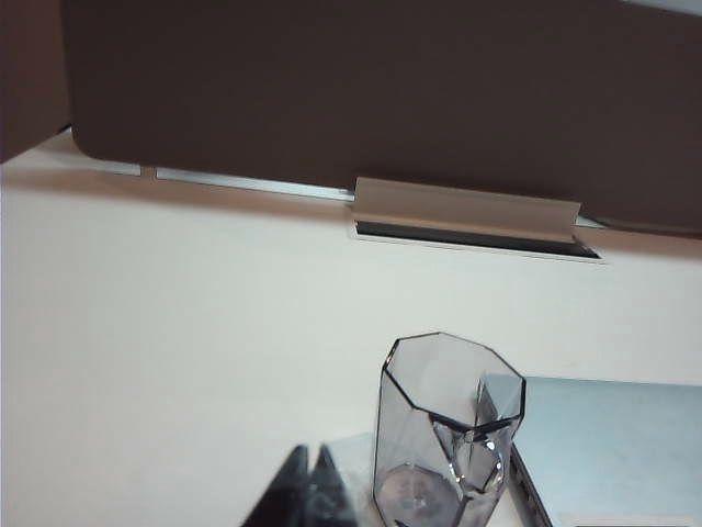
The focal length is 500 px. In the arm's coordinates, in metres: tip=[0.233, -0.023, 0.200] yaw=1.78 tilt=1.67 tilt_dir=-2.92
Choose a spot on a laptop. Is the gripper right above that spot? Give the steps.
Laptop: at (615, 449)
Spot straight below the gripper: below the picture
Error right in the picture ≈ 0.216 m
Error up in the picture ≈ 0.209 m
Picture right, in the arm's axes = (cos(yaw), sin(yaw)) = (cos(1.78), sin(1.78)) = (-0.208, 0.978)
Picture up, in the arm's axes = (-sin(yaw), cos(yaw)) = (-0.978, -0.208)
Move = error right × picture right + error up × picture up = 0.216 × (-0.208, 0.978) + 0.209 × (-0.978, -0.208) = (-0.249, 0.168) m
Goal = tip + move = (0.233, -0.023) + (-0.249, 0.168) = (-0.016, 0.145) m
Distance to move = √((-0.249)² + 0.168²) = 0.300 m
Lined up (within 0.02 m)? 0.300 ≥ 0.02, so no
